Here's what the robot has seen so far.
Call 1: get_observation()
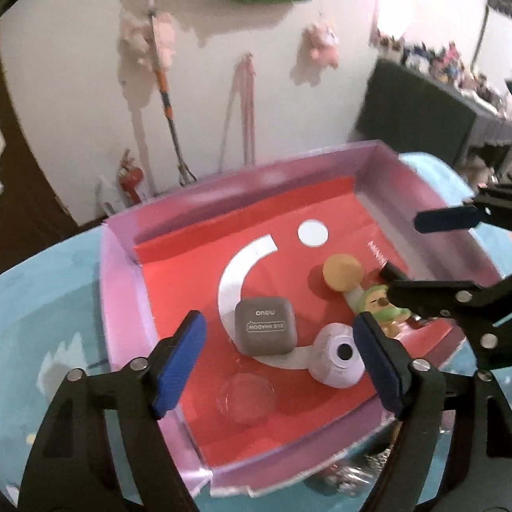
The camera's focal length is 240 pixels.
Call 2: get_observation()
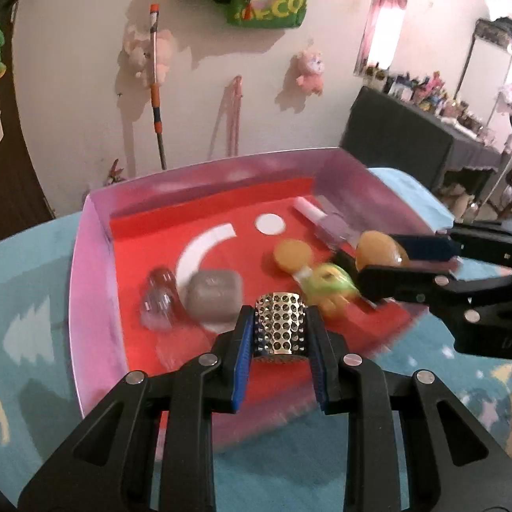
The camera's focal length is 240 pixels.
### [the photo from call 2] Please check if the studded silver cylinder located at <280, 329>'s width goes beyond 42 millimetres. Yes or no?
No.

